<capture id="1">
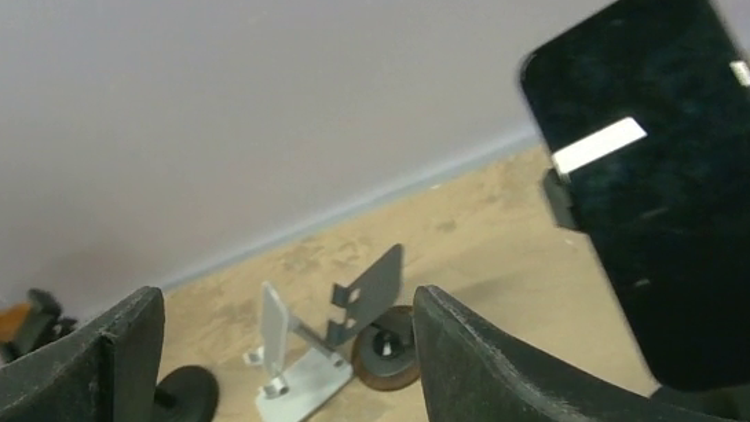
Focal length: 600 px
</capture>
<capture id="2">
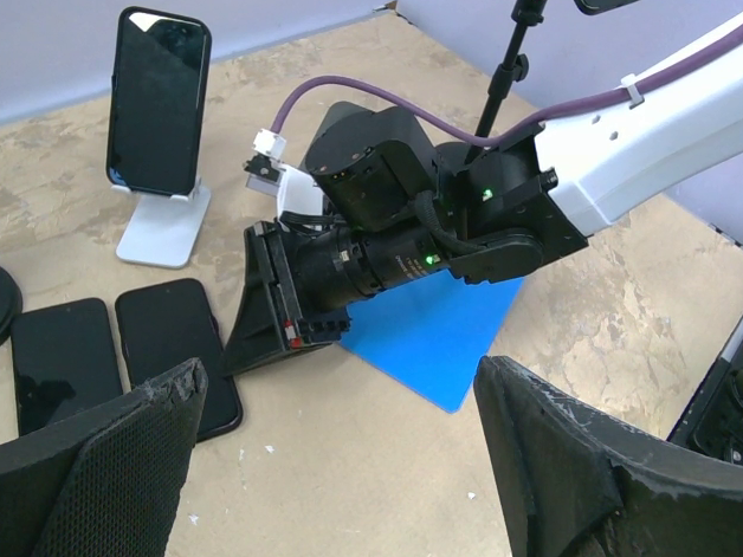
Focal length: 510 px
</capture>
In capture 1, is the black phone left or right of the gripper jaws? right
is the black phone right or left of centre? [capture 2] left
